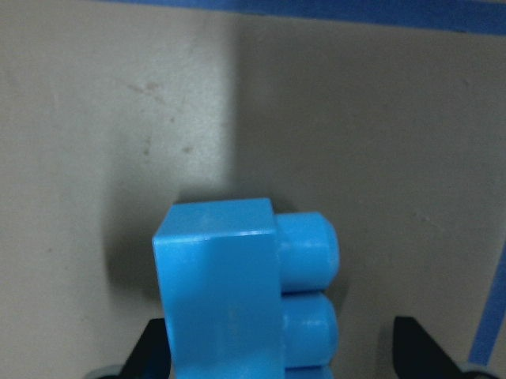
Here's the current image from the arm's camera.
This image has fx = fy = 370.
quick check: the blue block located at 234,260 left or right of the tool tip

Confirmed: left.

vertical gripper-frame offset to the blue block located at 234,260?

4.3 centimetres up relative to the gripper axis.

